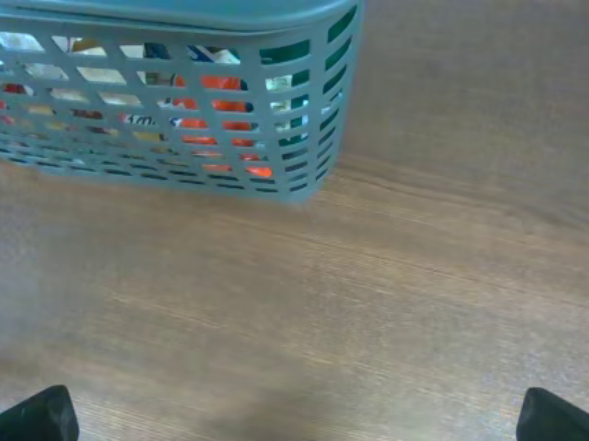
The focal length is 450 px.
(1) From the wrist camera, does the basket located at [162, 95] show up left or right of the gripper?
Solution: Left.
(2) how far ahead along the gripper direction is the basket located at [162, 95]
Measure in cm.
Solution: Roughly 20 cm.
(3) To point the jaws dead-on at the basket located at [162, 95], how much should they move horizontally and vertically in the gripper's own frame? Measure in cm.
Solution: 8 cm to the left; 4 cm up.
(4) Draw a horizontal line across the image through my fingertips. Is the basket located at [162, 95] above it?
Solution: Yes.
